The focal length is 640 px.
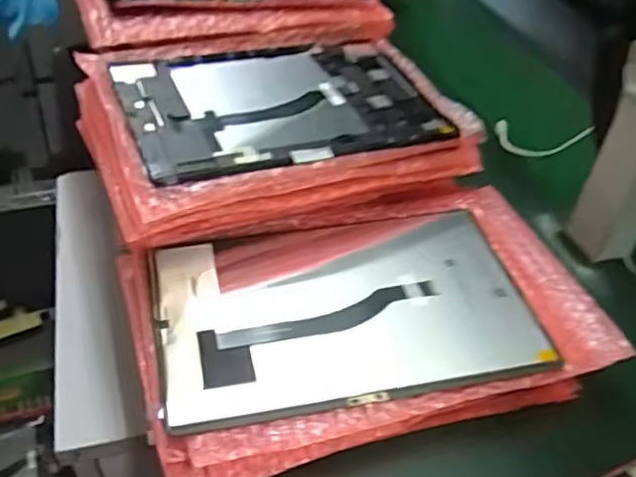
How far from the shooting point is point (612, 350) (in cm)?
40.9

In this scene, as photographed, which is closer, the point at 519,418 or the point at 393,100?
the point at 519,418

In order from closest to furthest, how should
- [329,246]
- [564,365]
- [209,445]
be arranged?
1. [209,445]
2. [564,365]
3. [329,246]

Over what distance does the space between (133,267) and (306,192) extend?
141 mm

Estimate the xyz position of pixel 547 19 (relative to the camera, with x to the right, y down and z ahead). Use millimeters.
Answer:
(476, -454, 1365)

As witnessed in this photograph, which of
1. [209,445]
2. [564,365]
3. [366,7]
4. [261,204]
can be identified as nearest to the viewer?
[209,445]

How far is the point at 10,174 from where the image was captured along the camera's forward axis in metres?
0.794

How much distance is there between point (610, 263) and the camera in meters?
0.518

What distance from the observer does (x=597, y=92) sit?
52.4 cm

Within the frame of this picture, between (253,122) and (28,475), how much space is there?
789mm

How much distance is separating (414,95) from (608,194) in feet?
0.580

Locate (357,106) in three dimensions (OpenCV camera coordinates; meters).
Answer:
(0.032, -0.108, 0.534)

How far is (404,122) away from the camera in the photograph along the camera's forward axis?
523 millimetres

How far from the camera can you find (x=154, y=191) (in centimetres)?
42.5

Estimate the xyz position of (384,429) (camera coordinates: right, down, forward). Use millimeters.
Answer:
(39, 113, 371)

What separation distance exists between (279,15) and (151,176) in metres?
0.238

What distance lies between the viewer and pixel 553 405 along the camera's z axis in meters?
0.421

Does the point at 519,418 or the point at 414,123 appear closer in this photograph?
the point at 519,418

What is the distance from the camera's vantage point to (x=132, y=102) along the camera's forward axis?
0.486m

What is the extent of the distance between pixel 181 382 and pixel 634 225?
0.361 meters

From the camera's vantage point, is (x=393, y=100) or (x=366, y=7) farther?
(x=366, y=7)

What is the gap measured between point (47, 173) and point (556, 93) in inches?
28.58

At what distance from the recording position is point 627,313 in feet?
1.620
